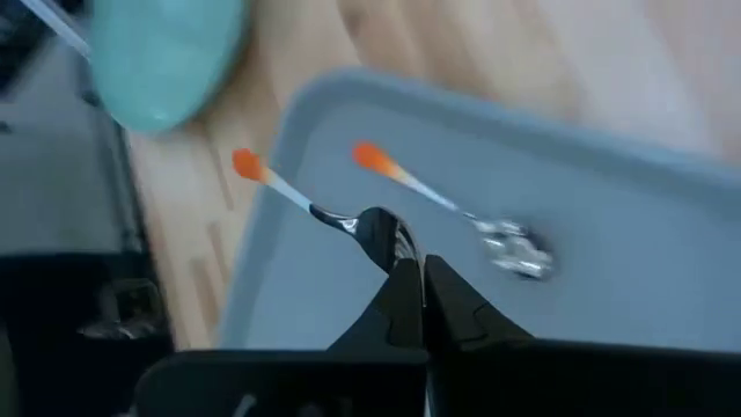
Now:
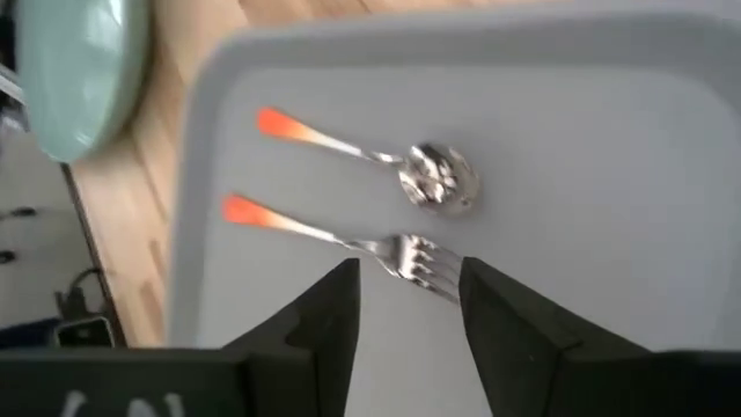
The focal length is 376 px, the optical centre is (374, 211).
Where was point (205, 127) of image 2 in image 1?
[297, 142]
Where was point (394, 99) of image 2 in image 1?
[490, 169]
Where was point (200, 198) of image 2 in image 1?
[280, 204]
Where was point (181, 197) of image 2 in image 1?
[264, 201]
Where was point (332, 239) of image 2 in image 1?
hidden
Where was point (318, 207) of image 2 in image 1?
hidden
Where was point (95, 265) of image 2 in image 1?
[141, 231]
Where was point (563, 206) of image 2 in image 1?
[619, 294]
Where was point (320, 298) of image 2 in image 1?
on the gripper
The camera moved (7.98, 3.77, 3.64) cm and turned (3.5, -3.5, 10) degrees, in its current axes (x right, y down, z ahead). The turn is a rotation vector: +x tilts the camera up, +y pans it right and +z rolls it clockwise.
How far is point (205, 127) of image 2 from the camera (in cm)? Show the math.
In image 1: (297, 142)
Lens distortion: small
Without the rotation = (297, 142) rotated by (-3.5, 3.5, -10) degrees = (313, 178)
Parallax in x = 313 - 205 = 108 px
Pixels from centre = 313 - 374 = -61 px
Depth = (focal length · move right - pixels from centre · move ahead) / parallax = (376 · 7.98 - (-61) · 3.64) / 108 = (3000.48 - (-222.04)) / 108 = 3222.52 / 108 = 29.8 cm
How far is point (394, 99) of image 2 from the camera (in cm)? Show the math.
In image 1: (490, 169)
Lens distortion: small
Without the rotation = (490, 169) rotated by (-3.5, 3.5, -10) degrees = (507, 170)
Parallax in x = 507 - 394 = 113 px
Pixels from centre = 507 - 374 = 133 px
Depth = (focal length · move right - pixels from centre · move ahead) / parallax = (376 · 7.98 - 133 · 3.64) / 113 = (3000.48 - 484.12) / 113 = 2516.36 / 113 = 22.3 cm
